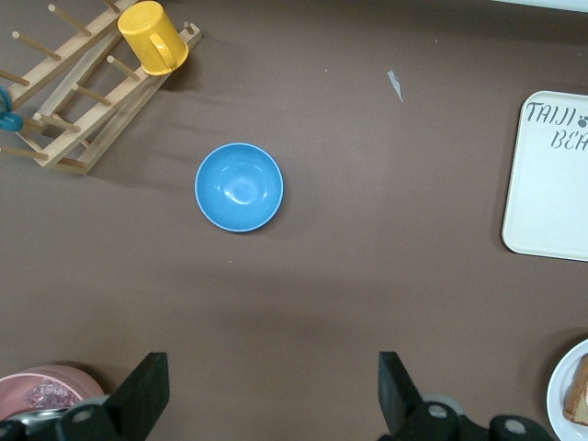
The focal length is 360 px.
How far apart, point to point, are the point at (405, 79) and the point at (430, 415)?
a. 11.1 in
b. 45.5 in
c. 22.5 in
c. 22.5 in
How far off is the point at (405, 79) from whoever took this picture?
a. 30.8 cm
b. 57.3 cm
b. 57.3 cm
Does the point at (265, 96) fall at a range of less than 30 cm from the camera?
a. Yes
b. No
b. No
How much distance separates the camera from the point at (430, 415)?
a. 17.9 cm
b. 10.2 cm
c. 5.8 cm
b. 10.2 cm
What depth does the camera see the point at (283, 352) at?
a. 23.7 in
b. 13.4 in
a. 23.7 in
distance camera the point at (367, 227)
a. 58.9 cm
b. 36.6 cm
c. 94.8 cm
a. 58.9 cm
